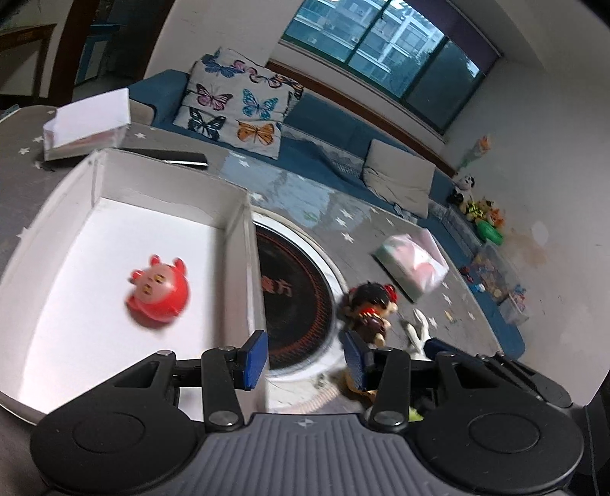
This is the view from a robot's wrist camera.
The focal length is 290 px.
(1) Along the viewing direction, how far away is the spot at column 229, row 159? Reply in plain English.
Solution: It's 52.3 centimeters away.
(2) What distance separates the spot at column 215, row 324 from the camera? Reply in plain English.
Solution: The spot at column 215, row 324 sits about 26.2 centimeters away.
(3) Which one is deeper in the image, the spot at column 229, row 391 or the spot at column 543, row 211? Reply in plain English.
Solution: the spot at column 543, row 211
